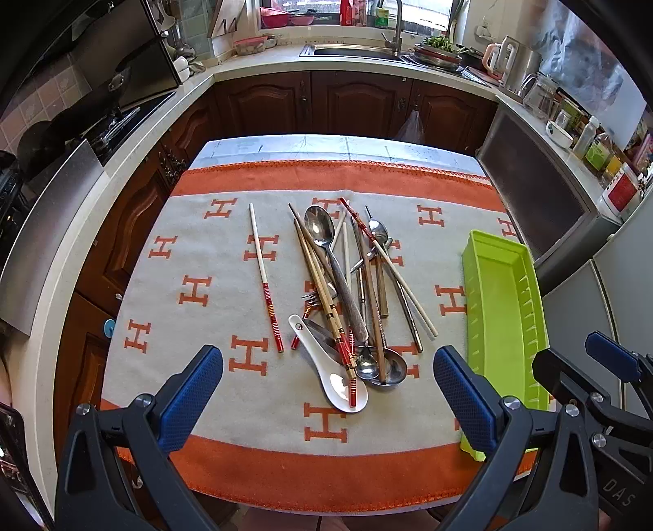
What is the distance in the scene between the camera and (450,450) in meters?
0.21

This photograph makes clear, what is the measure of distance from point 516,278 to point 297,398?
36.2 centimetres

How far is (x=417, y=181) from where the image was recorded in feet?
1.36

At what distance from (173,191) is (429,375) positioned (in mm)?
522

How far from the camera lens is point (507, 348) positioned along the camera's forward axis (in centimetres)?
26.5

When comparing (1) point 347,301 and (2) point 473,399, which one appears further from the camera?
(1) point 347,301

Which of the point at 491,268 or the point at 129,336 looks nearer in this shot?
the point at 129,336

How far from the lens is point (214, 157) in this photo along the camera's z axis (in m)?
0.46

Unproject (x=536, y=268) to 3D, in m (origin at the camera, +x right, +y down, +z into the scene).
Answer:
(0.658, -0.028, 0.579)

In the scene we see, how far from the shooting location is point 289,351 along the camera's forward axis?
0.887 ft

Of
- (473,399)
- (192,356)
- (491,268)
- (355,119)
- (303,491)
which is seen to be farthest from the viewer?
(355,119)

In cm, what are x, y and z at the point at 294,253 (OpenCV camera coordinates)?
(-4.2, -3.1, 33.3)

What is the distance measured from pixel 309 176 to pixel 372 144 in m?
0.18

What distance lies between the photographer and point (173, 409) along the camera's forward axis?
0.06m

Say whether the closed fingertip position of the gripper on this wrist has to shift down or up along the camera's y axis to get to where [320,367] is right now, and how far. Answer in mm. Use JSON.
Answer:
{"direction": "down", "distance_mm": 60}

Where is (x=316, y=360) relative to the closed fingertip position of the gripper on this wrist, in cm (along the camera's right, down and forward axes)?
(-0.9, 5.1, 12.1)

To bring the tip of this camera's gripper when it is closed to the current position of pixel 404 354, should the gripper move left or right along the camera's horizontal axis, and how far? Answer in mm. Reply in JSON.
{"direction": "right", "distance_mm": 91}

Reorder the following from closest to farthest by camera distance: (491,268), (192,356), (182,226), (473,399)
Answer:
1. (473,399)
2. (192,356)
3. (491,268)
4. (182,226)

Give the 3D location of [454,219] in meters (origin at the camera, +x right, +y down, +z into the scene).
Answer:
(0.218, -0.097, 0.374)

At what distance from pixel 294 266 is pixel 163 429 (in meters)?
0.28

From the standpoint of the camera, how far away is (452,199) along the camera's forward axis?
15.68 inches

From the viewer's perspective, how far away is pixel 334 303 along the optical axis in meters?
0.30

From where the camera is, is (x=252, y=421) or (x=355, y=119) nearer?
(x=252, y=421)

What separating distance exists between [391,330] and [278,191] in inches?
10.96

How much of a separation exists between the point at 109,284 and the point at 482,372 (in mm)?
595

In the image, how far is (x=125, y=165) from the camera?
13.03 inches

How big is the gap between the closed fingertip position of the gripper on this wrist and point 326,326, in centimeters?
15.7
